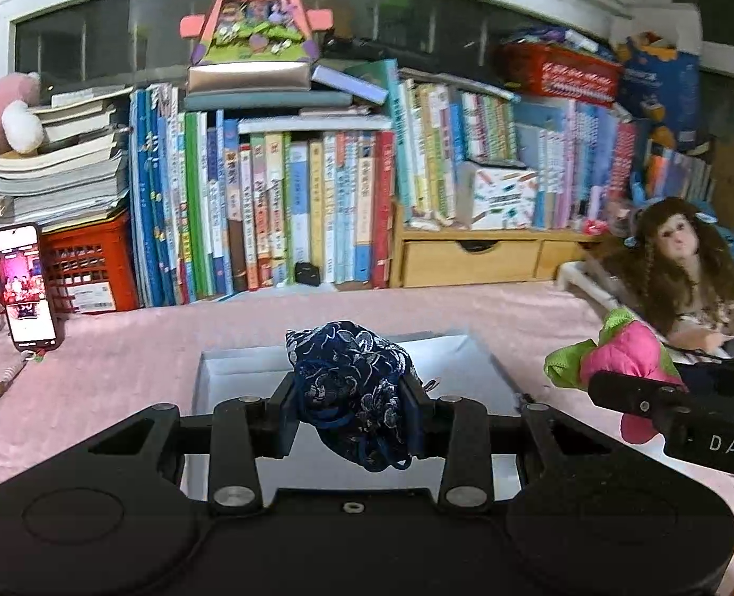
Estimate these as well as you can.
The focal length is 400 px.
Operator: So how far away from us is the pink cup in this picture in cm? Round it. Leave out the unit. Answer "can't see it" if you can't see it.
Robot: can't see it
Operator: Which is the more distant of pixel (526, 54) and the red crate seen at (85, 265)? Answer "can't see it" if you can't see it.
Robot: pixel (526, 54)
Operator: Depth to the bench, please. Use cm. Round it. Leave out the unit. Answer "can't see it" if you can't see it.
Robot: can't see it
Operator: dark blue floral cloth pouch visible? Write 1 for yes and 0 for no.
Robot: 1
